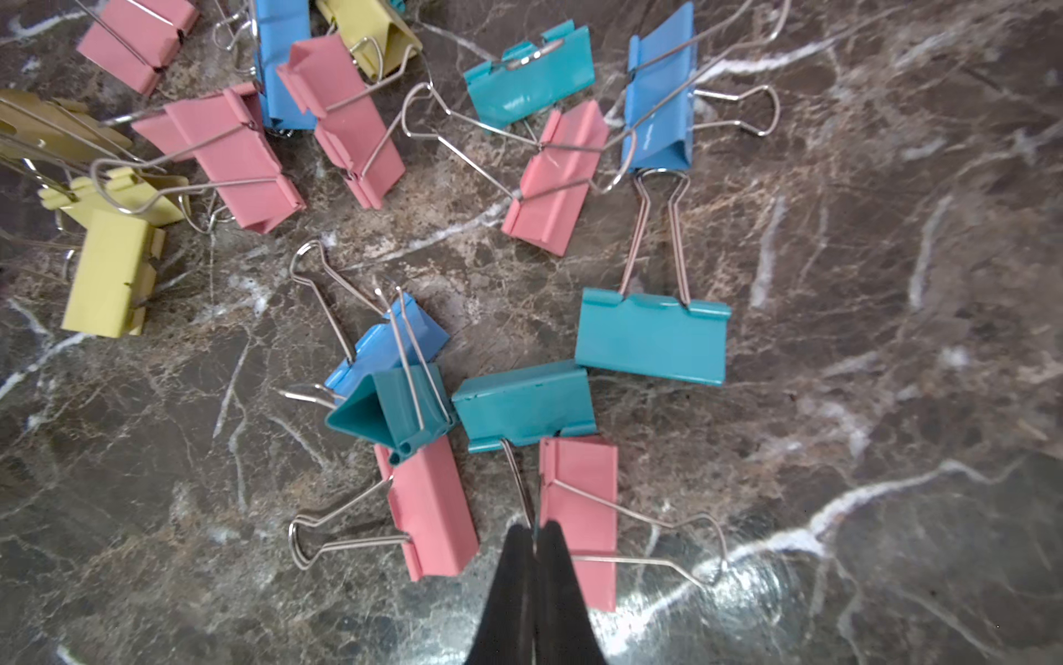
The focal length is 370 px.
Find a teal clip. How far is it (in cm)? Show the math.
Pixel: (524, 405)
Edge pixels: (459, 418), (590, 395)
Apparent size = sqrt((590 - 459)^2 + (418 - 395)^2) = 133 px
Actual size ≈ 5.0 cm
Distance = focal length * actual size / apparent size = 370 * 5.0 / 133 = 13.9 cm
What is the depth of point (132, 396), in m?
0.18
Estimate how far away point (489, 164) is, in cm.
16.6
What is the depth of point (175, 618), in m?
0.17
